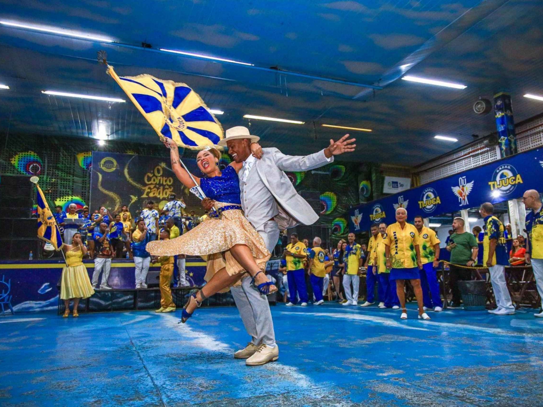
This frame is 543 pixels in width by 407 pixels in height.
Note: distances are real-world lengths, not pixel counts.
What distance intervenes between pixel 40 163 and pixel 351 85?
1214 centimetres

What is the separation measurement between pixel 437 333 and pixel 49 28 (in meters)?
9.71

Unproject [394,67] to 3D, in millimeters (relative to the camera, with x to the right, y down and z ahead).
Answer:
(3253, -3593, 10772)

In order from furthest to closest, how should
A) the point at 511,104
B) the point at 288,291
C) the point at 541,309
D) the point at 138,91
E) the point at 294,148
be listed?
1. the point at 294,148
2. the point at 511,104
3. the point at 288,291
4. the point at 541,309
5. the point at 138,91

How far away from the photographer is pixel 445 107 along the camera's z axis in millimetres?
13928

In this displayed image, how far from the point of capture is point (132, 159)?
15.3m

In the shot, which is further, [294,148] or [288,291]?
[294,148]

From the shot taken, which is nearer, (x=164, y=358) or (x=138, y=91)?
(x=164, y=358)

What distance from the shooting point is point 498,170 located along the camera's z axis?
37.9 ft

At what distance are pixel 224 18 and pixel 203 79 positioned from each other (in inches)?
121

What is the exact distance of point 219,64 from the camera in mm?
10608

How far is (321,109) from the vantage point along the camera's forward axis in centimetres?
1405

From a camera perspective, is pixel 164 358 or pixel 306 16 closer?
pixel 164 358

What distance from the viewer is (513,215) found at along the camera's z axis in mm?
11648

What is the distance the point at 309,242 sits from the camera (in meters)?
14.2

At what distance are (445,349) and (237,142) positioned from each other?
2230 mm

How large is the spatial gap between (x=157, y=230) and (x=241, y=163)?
9.37 metres

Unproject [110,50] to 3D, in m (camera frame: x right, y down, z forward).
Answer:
(-3.88, -3.70, 10.01)

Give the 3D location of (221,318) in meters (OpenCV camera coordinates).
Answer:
(-0.80, 1.84, 6.57)

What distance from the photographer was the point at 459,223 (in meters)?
7.64

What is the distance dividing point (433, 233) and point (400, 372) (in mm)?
5682

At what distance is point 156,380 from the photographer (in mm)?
2316

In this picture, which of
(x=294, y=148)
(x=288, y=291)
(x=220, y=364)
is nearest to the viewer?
(x=220, y=364)
